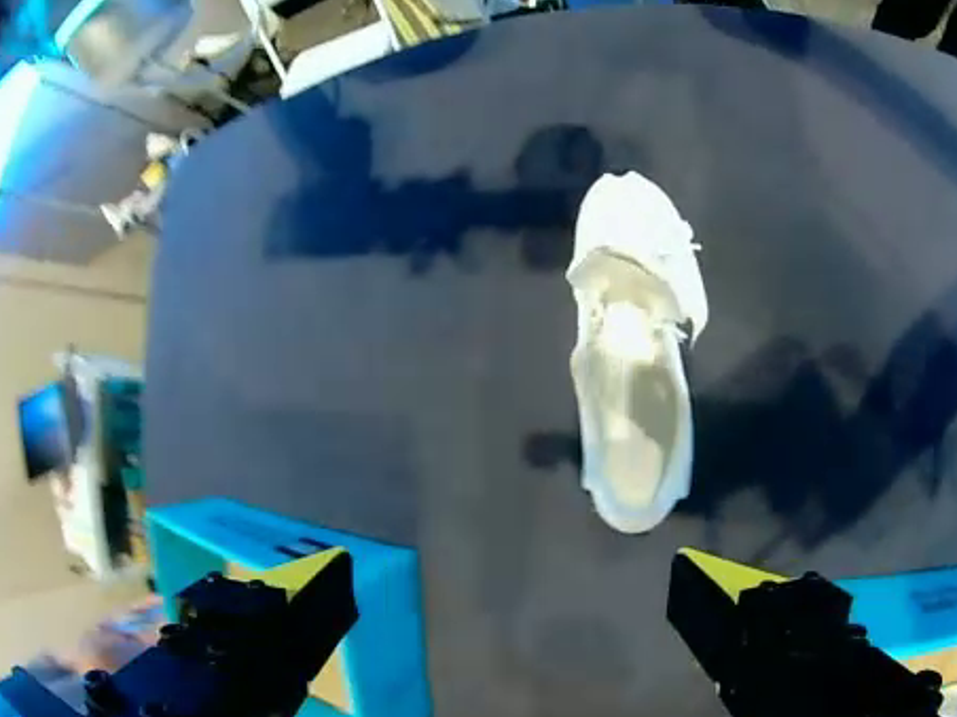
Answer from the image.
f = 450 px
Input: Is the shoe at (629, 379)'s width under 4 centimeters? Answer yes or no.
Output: No
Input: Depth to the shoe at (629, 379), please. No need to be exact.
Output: About 28 centimeters
